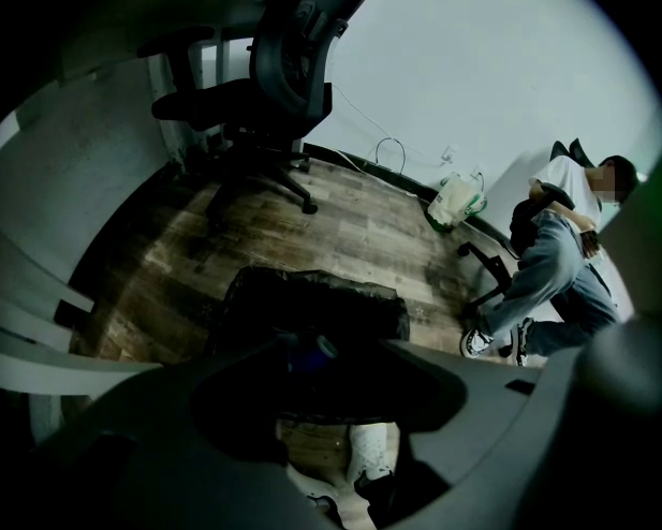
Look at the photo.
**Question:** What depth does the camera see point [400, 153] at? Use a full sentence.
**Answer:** Measured from the camera, point [400, 153] is 82.8 cm away.

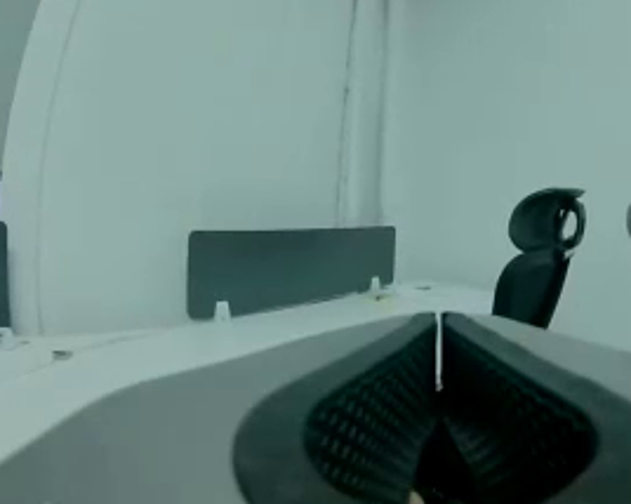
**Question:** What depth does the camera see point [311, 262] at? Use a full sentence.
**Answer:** Measured from the camera, point [311, 262] is 120.4 cm away.

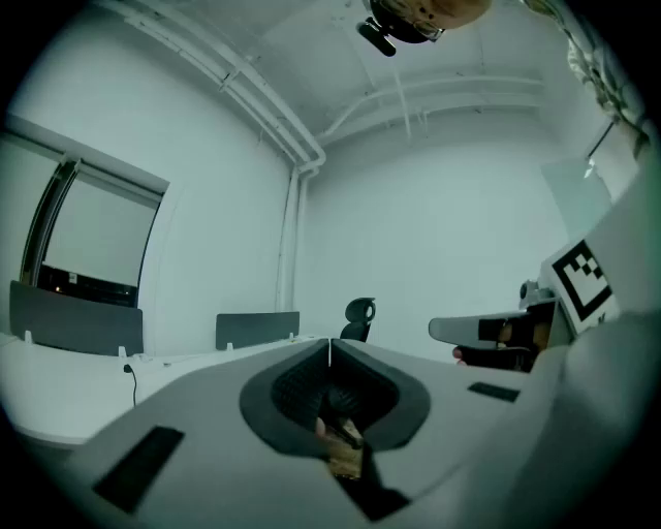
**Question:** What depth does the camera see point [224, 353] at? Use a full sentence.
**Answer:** Measured from the camera, point [224, 353] is 76.9 cm away.

